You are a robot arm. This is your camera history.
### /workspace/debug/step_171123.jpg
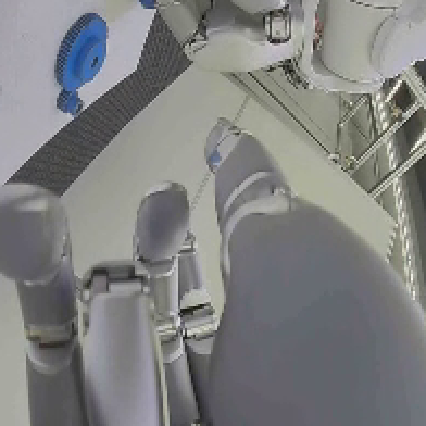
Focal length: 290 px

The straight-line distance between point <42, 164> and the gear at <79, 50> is 13.4 cm.
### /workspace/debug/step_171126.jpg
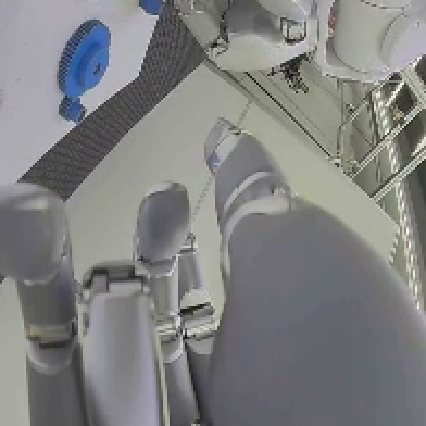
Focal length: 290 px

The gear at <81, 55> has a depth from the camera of 24.1 cm.
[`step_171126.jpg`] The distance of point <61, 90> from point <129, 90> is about 20.4 cm.
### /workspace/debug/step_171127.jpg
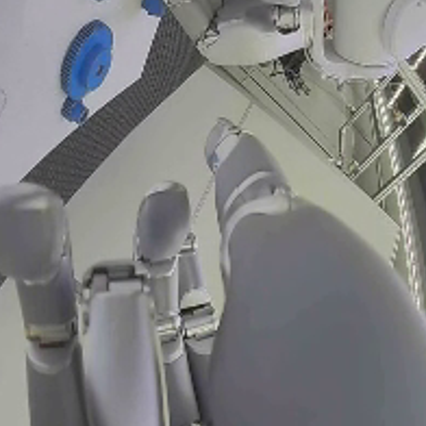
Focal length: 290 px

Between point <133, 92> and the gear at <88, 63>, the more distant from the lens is point <133, 92>.
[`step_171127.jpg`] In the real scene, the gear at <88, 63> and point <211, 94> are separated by 105.7 cm, point to point.
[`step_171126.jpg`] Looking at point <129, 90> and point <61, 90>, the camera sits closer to point <61, 90>.
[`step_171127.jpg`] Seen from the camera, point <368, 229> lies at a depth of 119.3 cm.
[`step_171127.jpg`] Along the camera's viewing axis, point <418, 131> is 283.9 cm out.
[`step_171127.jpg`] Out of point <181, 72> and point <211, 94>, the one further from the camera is point <211, 94>.
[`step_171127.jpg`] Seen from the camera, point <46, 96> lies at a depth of 24.0 cm.
